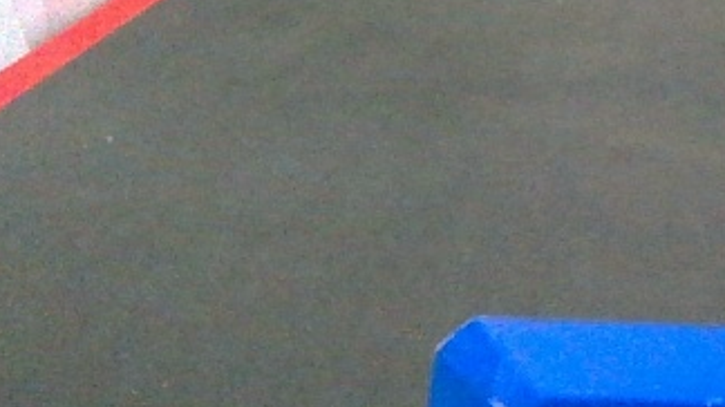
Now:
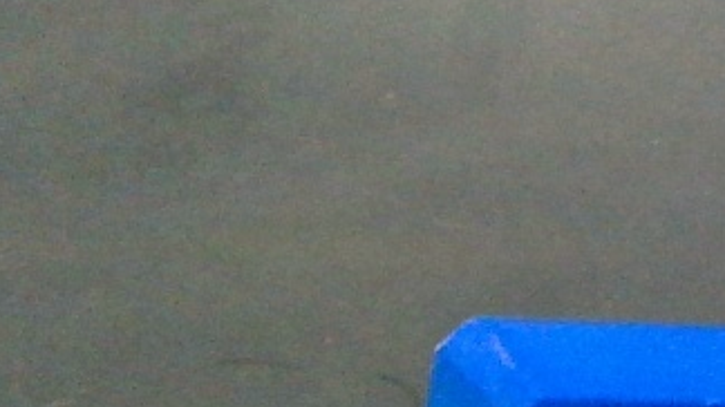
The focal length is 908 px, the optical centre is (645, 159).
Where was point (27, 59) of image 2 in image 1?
[638, 9]
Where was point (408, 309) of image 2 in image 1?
out of view
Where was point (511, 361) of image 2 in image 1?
on the gripper
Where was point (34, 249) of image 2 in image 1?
[690, 151]
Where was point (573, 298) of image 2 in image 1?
out of view
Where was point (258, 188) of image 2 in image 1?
out of view
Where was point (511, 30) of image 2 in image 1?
out of view
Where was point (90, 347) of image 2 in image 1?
out of view
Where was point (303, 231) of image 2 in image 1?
out of view
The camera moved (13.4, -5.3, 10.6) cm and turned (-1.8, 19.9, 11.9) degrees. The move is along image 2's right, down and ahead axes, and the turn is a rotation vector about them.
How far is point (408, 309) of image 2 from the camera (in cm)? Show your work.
Match in image 1: out of view, so can't triangulate
Estimated depth ≈ 42.3 cm
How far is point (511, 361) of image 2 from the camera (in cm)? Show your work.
Match in image 1: it moves with the camera, so can't triangulate
Estimated depth ≈ 7.2 cm
